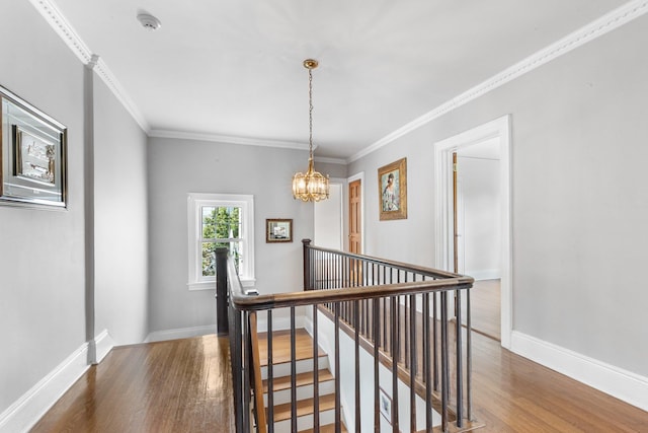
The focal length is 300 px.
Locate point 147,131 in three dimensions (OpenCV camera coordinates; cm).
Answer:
(-252, -121, 423)

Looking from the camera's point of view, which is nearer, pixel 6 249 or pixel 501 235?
pixel 6 249

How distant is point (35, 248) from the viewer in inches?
67.7

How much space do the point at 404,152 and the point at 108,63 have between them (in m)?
3.53

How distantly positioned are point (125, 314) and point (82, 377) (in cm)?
104

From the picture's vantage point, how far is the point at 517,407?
6.40 ft

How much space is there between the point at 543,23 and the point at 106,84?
3575mm

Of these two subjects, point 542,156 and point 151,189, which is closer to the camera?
point 542,156

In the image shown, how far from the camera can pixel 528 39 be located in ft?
7.45

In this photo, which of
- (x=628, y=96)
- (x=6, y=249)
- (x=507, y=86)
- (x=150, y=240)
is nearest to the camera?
(x=6, y=249)

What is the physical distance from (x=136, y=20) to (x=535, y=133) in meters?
3.21

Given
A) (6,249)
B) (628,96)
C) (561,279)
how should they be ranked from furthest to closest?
(561,279)
(628,96)
(6,249)

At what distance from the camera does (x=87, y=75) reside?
2.40m

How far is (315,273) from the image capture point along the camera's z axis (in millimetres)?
4625

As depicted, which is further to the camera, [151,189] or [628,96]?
[151,189]

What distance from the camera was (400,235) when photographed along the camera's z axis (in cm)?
440

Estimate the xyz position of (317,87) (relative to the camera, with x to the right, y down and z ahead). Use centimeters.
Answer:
(-7, -131, 303)

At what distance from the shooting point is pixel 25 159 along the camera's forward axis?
1.61 m

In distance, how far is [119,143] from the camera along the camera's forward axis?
3041 mm

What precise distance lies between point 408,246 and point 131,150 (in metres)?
3.73

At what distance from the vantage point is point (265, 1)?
186 cm

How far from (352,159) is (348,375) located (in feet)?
12.8

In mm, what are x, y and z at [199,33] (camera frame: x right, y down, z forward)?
(-903, -1327, 2158)
